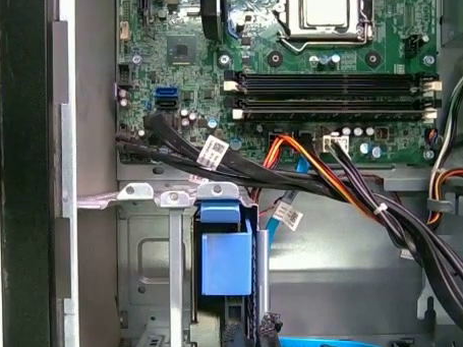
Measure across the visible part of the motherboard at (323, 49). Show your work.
True size ≈ 24.3 cm
Edge pixels: (118, 49), (436, 49)
Size in the image = 436 - 118 = 318 px
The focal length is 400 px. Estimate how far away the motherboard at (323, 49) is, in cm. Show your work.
Distance from the camera = focal length · true size / size in the image = 400 · 24.3 / 318 = 30.6 cm
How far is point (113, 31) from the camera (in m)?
0.30
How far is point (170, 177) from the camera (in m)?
0.32
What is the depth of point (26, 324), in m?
0.15
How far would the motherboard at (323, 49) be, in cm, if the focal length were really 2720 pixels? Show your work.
Distance from the camera = focal length · true size / size in the image = 2720 · 24.3 / 318 = 207.8 cm
